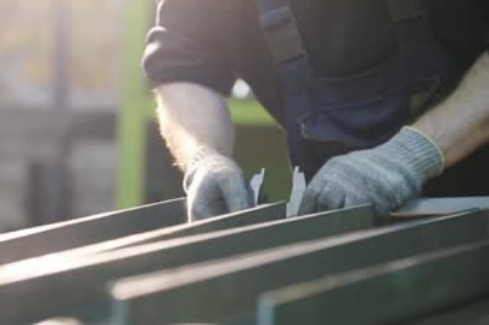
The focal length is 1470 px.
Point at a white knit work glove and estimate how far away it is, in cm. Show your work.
Position in the image: (376, 175)
Endpoints: (301, 201), (441, 153)
Apparent size = √((441 − 301)² + (201 − 153)²) = 148 px
Physical size ≈ 18.6 cm
Depth = focal length × physical size ÷ apparent size = 1470 × 18.6 ÷ 148 = 184.7 cm
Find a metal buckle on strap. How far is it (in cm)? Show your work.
Position in the image: (281, 34)
Endpoints: (273, 10), (290, 58)
Apparent size = √((290 − 273)² + (58 − 10)²) = 51 px
Physical size ≈ 7.3 cm
Depth = focal length × physical size ÷ apparent size = 1470 × 7.3 ÷ 51 = 210.4 cm
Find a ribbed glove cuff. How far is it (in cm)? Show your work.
Position in the image: (416, 151)
Endpoints: (395, 136), (443, 170)
Apparent size = √((443 − 395)² + (170 − 136)²) = 59 px
Physical size ≈ 7.6 cm
Depth = focal length × physical size ÷ apparent size = 1470 × 7.6 ÷ 59 = 189.4 cm
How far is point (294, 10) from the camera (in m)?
2.12
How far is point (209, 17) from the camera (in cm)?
230.4
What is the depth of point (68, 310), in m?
1.40
